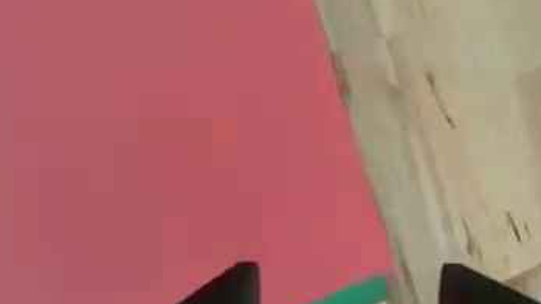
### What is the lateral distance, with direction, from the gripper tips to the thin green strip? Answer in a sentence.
Taken left-right from the claw, the thin green strip is located 0.011 metres right.

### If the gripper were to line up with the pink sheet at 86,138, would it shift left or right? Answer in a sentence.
To reach the pink sheet at 86,138, the hand has to go left.

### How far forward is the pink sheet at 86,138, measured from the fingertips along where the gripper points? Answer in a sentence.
The axial distance from the jaws to the pink sheet at 86,138 is 0.070 metres.

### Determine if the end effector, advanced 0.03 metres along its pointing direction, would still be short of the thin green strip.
yes

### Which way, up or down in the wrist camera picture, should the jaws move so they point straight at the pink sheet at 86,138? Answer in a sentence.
Going by the hand-eye camera, the hand must shift toward the pink sheet at 86,138 up.

